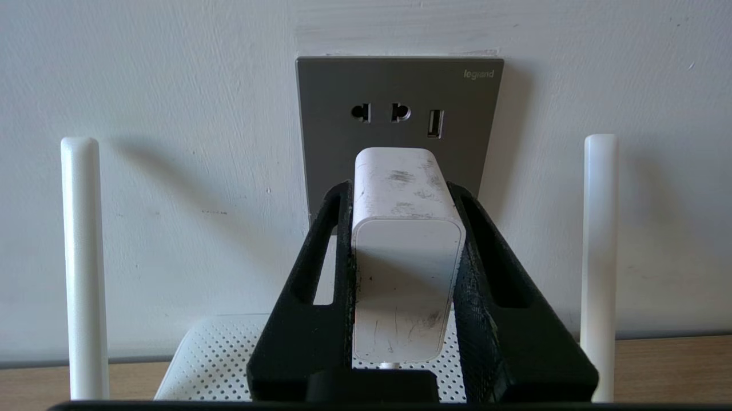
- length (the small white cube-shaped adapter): 0.071 m.
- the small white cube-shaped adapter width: 0.029 m.
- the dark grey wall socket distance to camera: 0.170 m.
